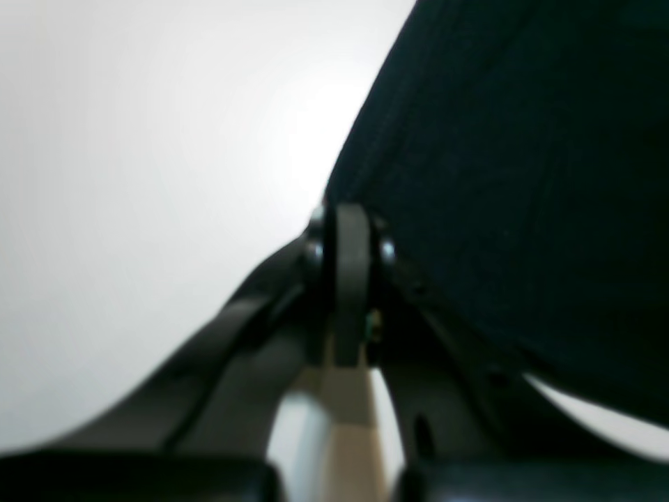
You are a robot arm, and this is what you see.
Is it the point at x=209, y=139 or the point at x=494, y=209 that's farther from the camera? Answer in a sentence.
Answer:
When the point at x=209, y=139 and the point at x=494, y=209 are compared by camera distance, the farther is the point at x=494, y=209.
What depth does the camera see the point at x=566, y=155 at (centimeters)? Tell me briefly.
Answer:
The depth of the point at x=566, y=155 is 16.3 centimeters.
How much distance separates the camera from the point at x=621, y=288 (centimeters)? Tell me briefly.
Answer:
The point at x=621, y=288 is at a depth of 15.6 centimeters.
